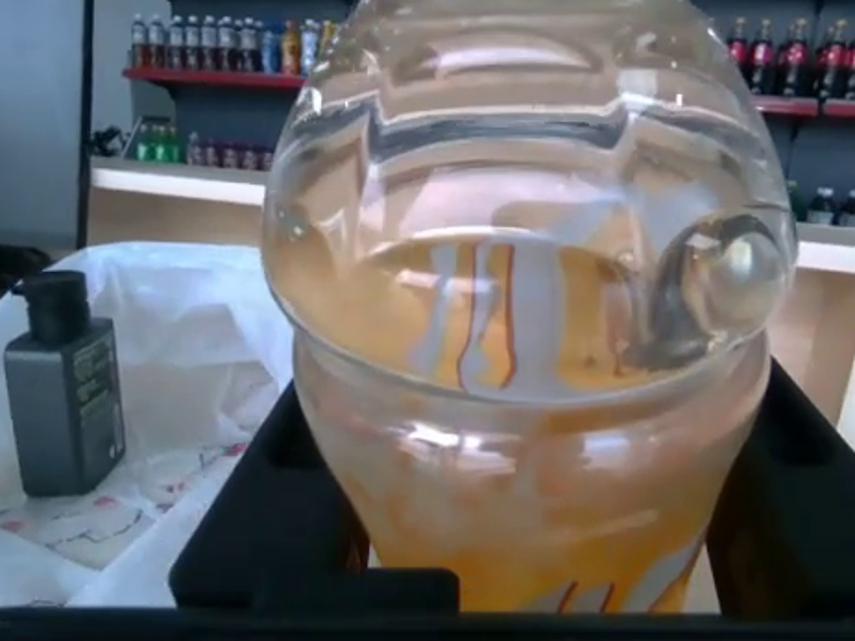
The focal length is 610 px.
The real-world length of the bottle located at column 61, row 361 comes to approximately 140 mm.
From where the picture was taken, the bottle located at column 61, row 361 is about 357 mm away.
